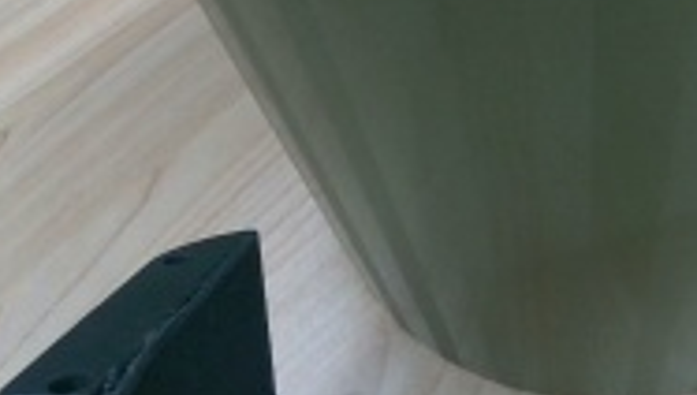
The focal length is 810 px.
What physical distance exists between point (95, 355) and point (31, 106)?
259 mm

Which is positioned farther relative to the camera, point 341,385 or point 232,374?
point 341,385

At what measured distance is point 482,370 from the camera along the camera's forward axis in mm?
204

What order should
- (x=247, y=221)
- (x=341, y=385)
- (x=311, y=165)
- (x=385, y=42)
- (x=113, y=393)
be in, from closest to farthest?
(x=113, y=393) < (x=385, y=42) < (x=311, y=165) < (x=341, y=385) < (x=247, y=221)

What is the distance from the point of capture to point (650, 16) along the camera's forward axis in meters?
0.100

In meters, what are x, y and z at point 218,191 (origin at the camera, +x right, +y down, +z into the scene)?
(-0.040, -0.001, 0.271)

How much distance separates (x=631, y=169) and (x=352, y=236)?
0.081 meters

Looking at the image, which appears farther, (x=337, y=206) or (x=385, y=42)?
(x=337, y=206)

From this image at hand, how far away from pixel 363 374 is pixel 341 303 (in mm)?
24

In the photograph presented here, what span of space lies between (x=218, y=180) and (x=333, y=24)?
0.158 metres

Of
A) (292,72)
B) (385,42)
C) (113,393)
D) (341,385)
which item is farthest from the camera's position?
(341,385)

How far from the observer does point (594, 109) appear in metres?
0.114

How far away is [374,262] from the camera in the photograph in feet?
0.635

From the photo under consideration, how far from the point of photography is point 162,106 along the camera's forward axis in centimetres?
30.3

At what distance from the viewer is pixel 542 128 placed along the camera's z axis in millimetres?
121

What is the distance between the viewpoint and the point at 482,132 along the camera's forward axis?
126mm

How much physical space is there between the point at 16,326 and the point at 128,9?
0.141 m

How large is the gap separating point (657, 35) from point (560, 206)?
40 millimetres

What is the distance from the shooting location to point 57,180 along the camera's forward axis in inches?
11.45

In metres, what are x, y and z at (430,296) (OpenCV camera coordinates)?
(0.019, 0.023, 0.184)

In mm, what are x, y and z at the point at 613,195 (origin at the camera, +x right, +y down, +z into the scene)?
(43, -1, 129)

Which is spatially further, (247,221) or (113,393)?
(247,221)

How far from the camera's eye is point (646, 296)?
0.150 m
